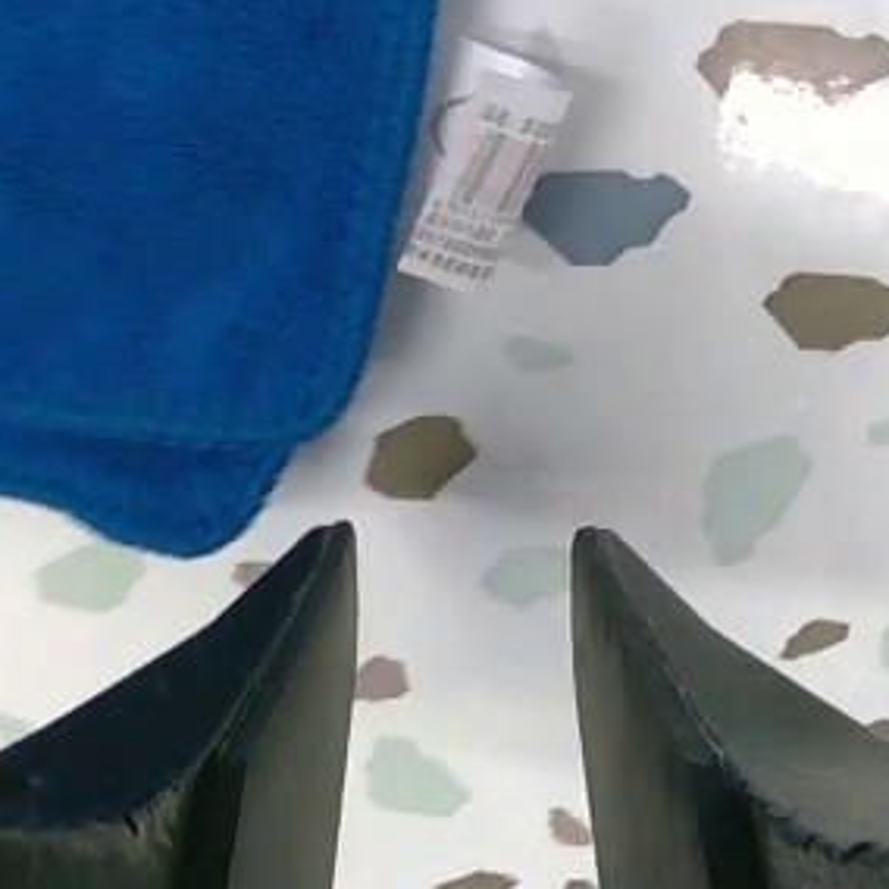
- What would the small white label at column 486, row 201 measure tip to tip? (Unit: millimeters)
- 29 millimetres.
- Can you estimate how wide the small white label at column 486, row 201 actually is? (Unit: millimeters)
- 12 millimetres.
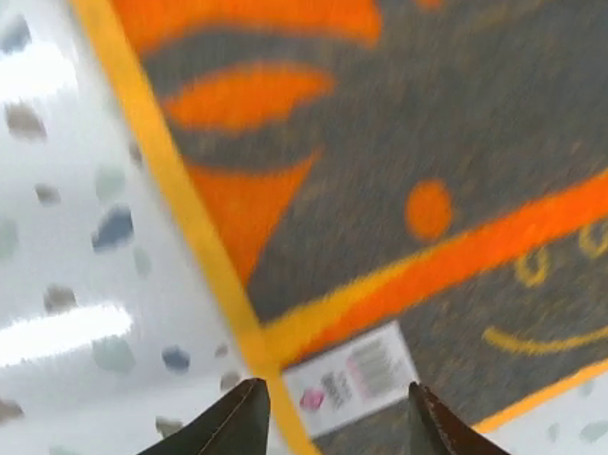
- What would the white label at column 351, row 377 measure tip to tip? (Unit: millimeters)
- 47 millimetres.
